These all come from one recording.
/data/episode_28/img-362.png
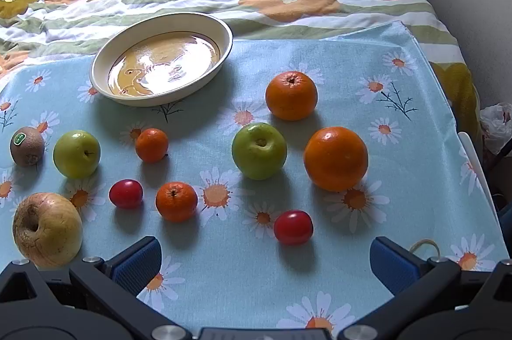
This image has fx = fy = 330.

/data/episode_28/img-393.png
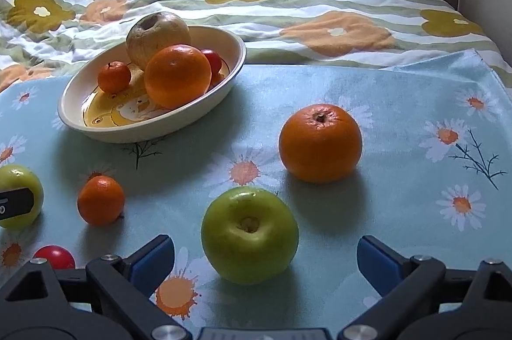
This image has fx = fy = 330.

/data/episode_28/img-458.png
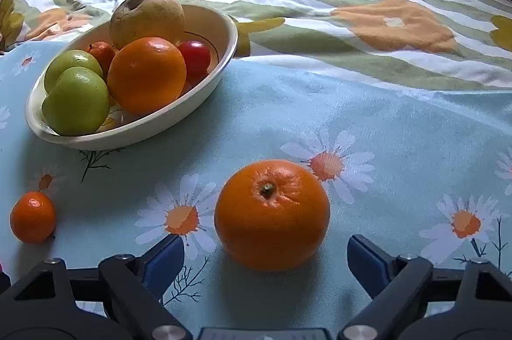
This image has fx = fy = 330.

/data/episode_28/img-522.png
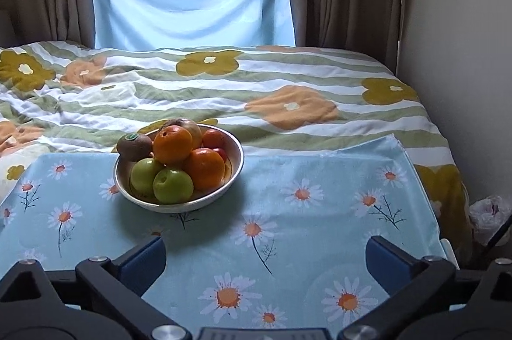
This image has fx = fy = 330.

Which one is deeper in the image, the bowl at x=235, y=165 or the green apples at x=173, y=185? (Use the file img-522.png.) the bowl
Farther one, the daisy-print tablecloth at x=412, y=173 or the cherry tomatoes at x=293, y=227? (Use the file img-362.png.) the daisy-print tablecloth
